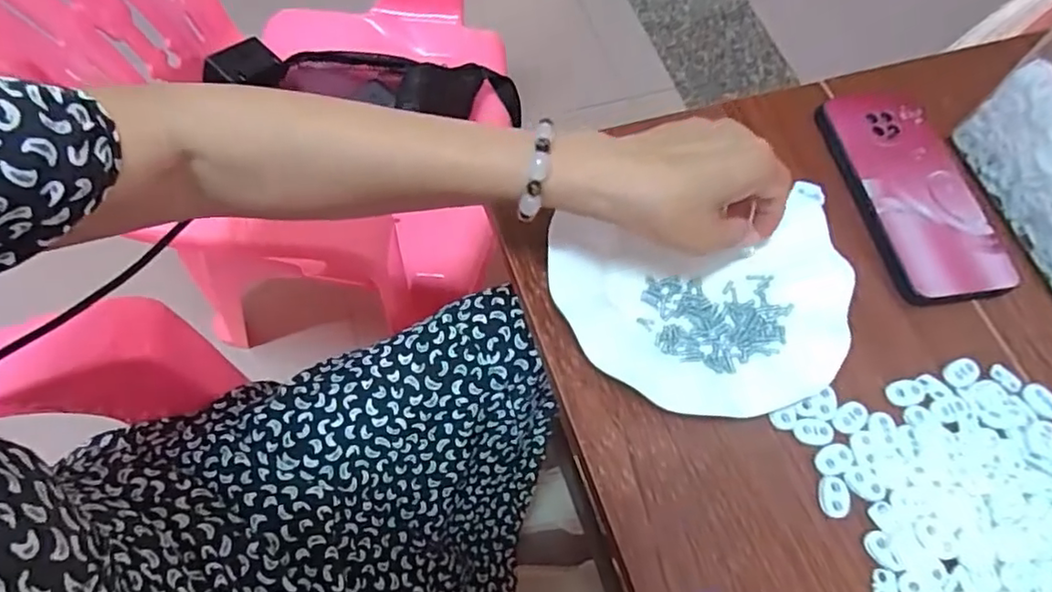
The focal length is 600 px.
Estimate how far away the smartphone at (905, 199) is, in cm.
42.9
